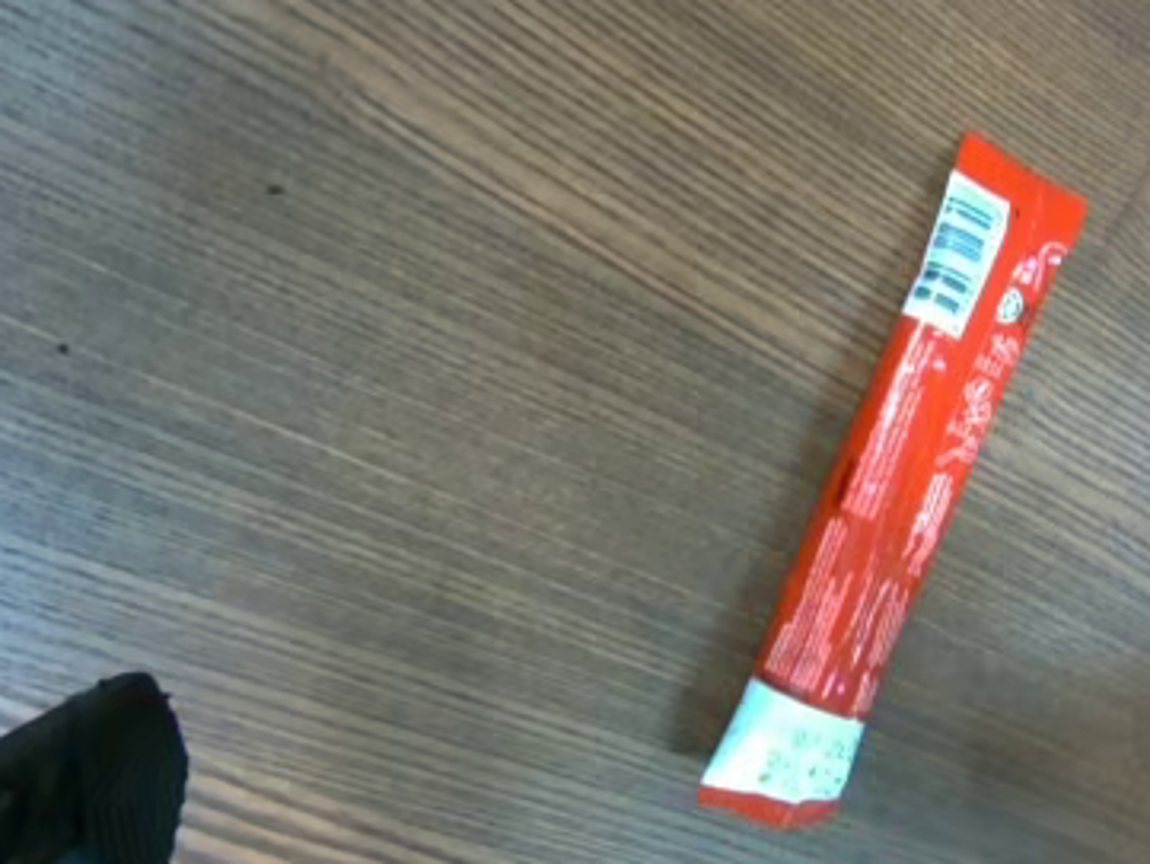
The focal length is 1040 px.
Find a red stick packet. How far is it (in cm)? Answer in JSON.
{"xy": [1005, 231], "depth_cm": 22.9}
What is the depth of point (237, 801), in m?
0.20
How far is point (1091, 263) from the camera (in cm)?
23.9
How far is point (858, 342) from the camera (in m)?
0.23
